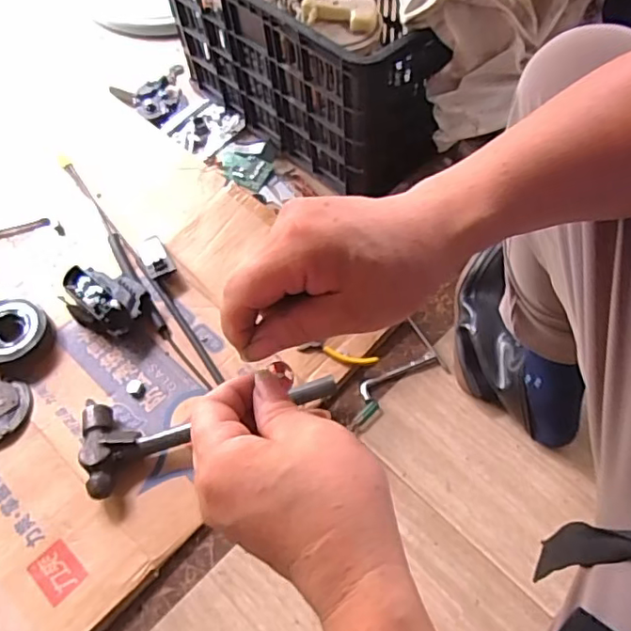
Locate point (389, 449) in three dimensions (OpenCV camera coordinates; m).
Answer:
(0.098, 0.176, 0.757)

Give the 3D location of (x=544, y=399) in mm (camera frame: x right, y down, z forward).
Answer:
(273, 100, 681)

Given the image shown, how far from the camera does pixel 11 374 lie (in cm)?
84.2

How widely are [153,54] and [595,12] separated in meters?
0.870

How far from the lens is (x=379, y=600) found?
22.3 centimetres

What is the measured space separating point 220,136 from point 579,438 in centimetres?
78.4

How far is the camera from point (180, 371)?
82.8 cm

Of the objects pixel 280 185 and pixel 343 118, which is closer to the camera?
pixel 343 118

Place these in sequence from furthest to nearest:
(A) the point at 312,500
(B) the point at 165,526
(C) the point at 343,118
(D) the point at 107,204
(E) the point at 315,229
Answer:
(D) the point at 107,204 → (C) the point at 343,118 → (B) the point at 165,526 → (E) the point at 315,229 → (A) the point at 312,500

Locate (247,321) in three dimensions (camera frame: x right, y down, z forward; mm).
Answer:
(-33, 3, 287)

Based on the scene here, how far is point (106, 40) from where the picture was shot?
4.147ft

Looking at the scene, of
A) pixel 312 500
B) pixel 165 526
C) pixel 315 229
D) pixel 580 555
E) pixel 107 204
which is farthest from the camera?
pixel 107 204

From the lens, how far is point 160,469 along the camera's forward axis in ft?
2.521

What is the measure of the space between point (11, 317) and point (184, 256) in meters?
0.263

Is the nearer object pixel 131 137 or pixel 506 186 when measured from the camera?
pixel 506 186

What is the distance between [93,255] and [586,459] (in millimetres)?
786

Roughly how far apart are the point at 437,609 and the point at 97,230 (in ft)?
2.484

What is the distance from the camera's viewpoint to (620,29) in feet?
1.417

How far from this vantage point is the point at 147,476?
29.76 inches

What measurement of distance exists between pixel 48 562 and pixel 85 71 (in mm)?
961

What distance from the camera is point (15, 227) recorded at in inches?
38.64

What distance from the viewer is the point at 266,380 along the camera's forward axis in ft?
0.994

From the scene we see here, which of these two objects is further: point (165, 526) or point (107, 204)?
point (107, 204)
